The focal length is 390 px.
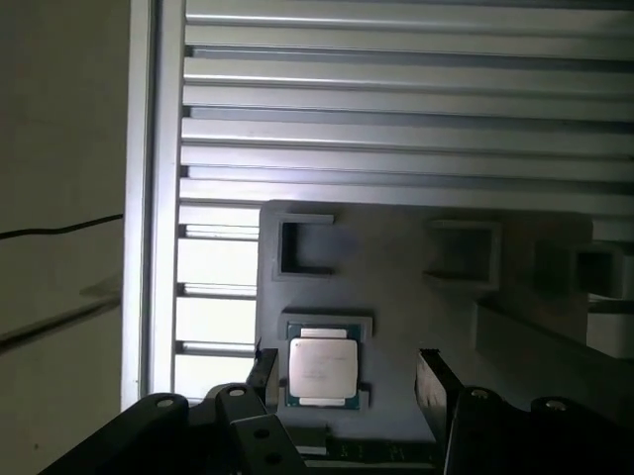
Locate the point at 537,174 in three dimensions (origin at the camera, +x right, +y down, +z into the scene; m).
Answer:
(0.145, -0.045, 0.257)

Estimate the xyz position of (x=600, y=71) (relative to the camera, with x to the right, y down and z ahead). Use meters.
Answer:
(0.186, -0.112, 0.254)

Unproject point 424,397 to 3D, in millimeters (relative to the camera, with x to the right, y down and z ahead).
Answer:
(38, 55, 139)

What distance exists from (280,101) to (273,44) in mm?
38

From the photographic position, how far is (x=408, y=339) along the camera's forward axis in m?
0.256

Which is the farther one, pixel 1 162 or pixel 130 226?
pixel 1 162

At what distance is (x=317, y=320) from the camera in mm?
245

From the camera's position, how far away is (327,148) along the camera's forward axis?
10.20 inches

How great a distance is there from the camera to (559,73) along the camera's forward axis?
0.255 meters

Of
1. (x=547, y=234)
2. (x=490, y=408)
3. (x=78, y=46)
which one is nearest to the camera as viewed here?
(x=490, y=408)

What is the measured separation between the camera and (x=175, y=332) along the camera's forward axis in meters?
0.266

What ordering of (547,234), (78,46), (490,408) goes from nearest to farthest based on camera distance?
1. (490,408)
2. (547,234)
3. (78,46)

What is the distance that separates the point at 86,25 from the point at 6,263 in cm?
70.7

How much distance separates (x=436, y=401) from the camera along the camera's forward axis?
12.3 cm

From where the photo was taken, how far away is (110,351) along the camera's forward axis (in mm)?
1107

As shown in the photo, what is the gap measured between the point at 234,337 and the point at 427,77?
0.216m

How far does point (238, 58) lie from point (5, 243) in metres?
1.187

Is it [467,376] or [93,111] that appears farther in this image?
[93,111]

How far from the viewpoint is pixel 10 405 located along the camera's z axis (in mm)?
1123

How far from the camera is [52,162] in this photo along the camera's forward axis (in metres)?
1.085

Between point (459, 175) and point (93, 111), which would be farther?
point (93, 111)

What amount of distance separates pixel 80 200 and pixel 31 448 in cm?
74.4

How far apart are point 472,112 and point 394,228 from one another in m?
0.092
